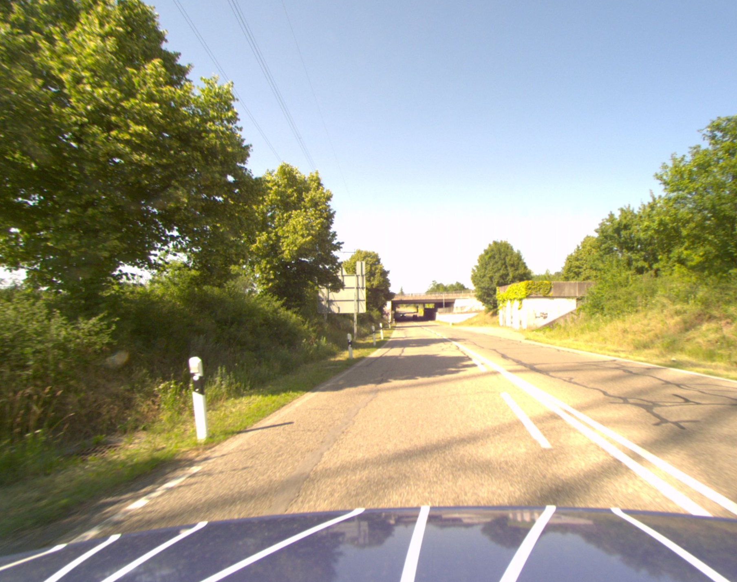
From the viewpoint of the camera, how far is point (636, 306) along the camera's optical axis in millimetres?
16527

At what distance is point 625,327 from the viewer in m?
15.3

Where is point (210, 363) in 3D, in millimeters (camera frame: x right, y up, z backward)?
(-3936, -1918, -10222)

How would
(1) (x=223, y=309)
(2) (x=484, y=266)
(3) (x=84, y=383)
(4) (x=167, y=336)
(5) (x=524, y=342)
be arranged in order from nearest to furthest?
(3) (x=84, y=383) → (4) (x=167, y=336) → (1) (x=223, y=309) → (5) (x=524, y=342) → (2) (x=484, y=266)

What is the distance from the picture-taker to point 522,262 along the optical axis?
45561 mm

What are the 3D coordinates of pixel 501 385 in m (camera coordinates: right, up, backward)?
(3.07, -2.16, -7.94)

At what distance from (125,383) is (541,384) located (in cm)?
881

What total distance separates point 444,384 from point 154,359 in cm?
669

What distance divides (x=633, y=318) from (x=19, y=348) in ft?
67.3

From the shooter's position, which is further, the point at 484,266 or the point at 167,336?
the point at 484,266

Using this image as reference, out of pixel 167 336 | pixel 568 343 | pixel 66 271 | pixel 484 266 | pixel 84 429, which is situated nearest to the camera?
pixel 84 429

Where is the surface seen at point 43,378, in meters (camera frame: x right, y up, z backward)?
(-5.01, -1.42, -6.67)

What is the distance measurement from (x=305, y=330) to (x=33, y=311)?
1066 centimetres

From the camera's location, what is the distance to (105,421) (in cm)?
685

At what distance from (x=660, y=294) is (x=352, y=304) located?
59.5ft

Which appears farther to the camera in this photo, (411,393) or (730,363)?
(730,363)

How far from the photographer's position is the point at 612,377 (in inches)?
315

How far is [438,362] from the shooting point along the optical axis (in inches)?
496

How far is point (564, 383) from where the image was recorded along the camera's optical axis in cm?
775

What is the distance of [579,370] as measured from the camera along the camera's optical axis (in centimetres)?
945

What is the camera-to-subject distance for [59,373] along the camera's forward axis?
6979mm

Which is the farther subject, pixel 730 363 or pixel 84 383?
pixel 730 363

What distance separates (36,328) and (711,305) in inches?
772
